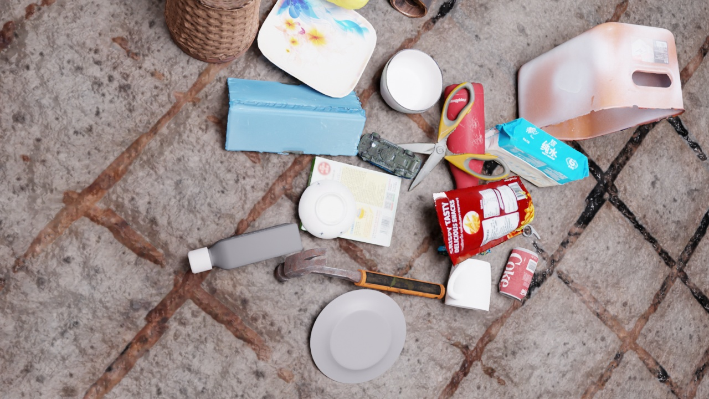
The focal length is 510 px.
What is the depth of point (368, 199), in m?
0.904
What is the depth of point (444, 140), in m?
0.922
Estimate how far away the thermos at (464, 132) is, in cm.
97.0
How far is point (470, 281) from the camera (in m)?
0.905
